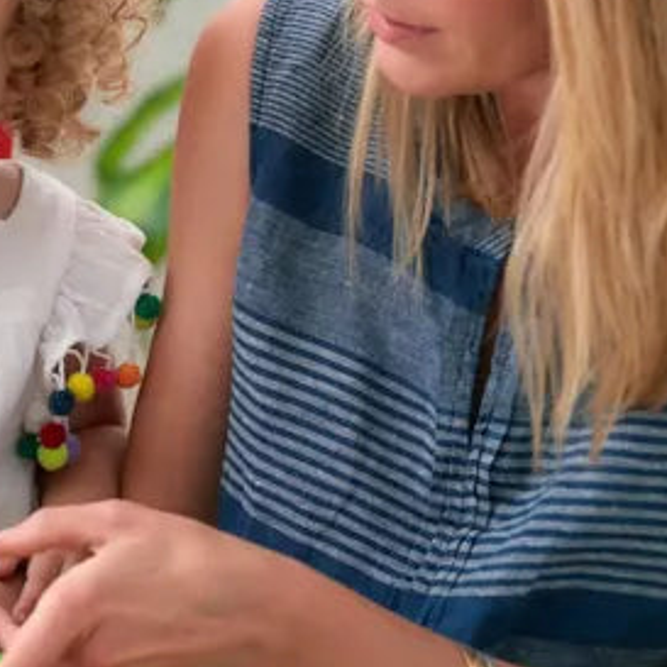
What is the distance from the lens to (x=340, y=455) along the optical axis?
1.53 m

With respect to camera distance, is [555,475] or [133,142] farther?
[133,142]

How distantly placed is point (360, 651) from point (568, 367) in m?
0.23

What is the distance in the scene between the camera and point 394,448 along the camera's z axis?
5.00 feet

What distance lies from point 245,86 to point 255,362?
0.19 m

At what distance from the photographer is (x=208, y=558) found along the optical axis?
1273 mm

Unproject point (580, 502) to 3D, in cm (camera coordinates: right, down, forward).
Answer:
(15, 10, 144)

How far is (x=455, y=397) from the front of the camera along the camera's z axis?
4.91 ft

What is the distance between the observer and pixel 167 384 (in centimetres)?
160

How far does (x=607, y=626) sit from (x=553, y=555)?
0.06m

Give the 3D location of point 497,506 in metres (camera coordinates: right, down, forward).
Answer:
(0.10, 0.11, 1.49)

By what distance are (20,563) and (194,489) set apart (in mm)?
182

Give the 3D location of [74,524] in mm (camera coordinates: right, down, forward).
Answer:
(-138, 101, 1272)

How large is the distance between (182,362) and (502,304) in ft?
0.76

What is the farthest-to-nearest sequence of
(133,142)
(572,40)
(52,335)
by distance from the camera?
(133,142) → (52,335) → (572,40)

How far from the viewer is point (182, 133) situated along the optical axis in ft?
5.36

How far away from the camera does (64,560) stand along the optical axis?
1.41 meters

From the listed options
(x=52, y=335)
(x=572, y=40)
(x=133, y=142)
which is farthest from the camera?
(x=133, y=142)

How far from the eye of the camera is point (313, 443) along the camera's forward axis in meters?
1.54

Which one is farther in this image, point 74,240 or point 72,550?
point 74,240

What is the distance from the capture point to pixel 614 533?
4.74 ft

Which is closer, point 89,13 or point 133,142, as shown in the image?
point 89,13

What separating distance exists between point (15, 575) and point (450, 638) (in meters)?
0.26
